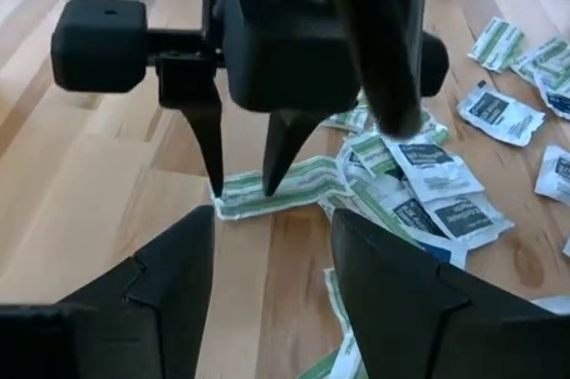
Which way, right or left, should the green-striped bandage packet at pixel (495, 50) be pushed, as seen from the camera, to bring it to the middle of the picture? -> left
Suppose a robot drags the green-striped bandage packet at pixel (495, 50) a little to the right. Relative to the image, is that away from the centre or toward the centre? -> away from the centre
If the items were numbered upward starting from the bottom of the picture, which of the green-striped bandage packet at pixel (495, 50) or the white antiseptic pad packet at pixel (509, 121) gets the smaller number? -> the white antiseptic pad packet
